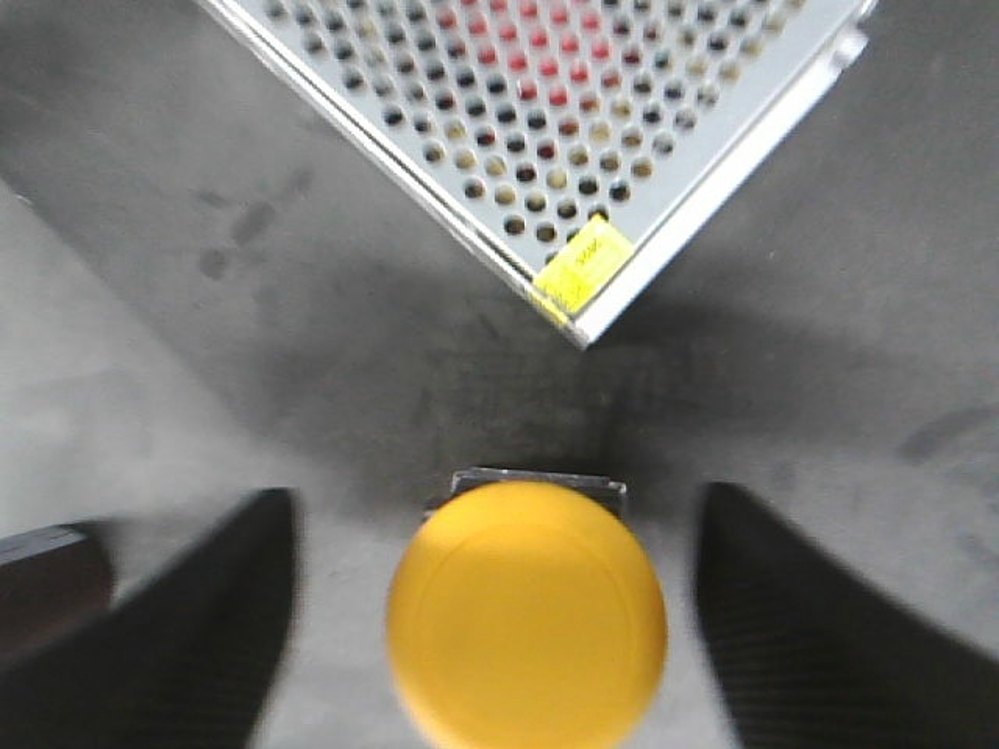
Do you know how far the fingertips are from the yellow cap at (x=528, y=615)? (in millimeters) About 17 mm straight-line.
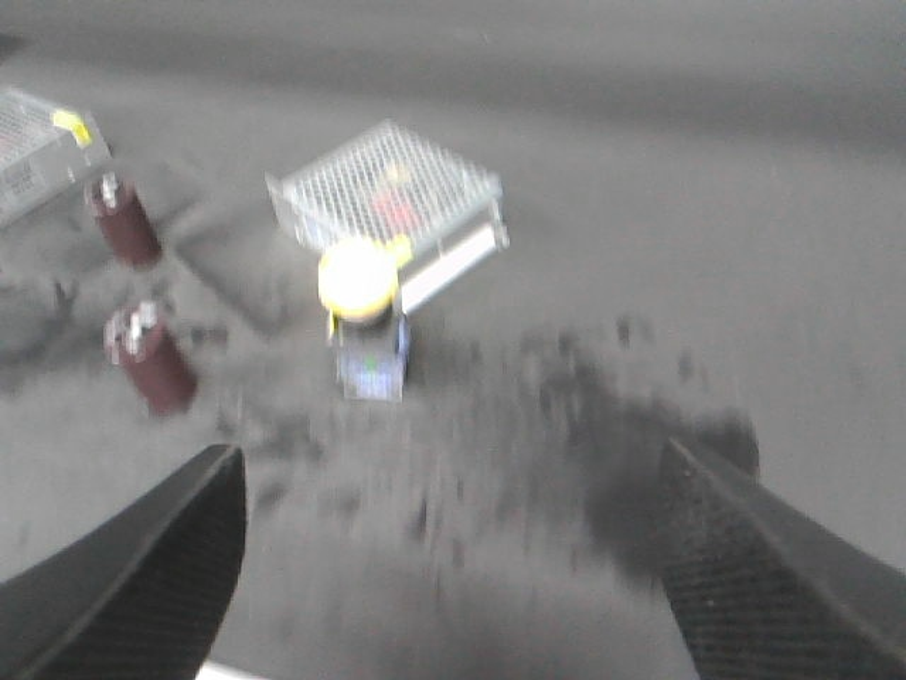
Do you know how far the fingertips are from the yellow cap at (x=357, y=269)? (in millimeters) About 235 mm straight-line.
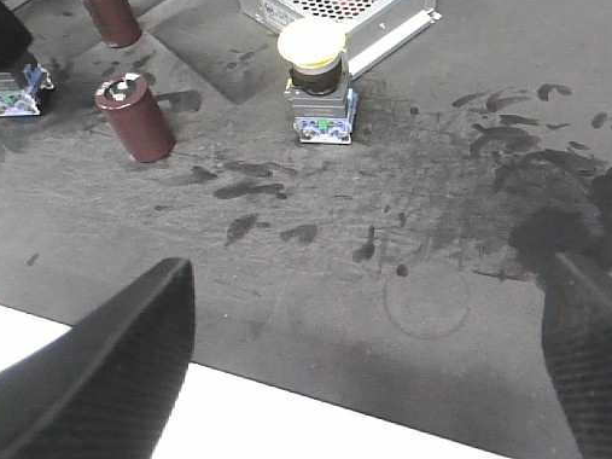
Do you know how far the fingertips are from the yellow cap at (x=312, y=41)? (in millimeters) About 233 mm straight-line.
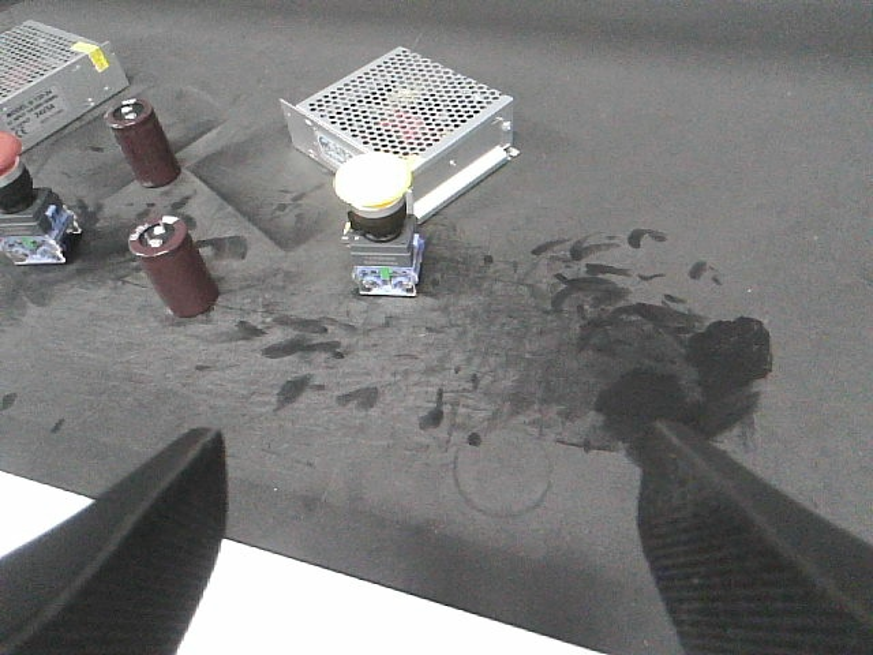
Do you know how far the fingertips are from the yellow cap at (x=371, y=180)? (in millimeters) About 233 mm straight-line.
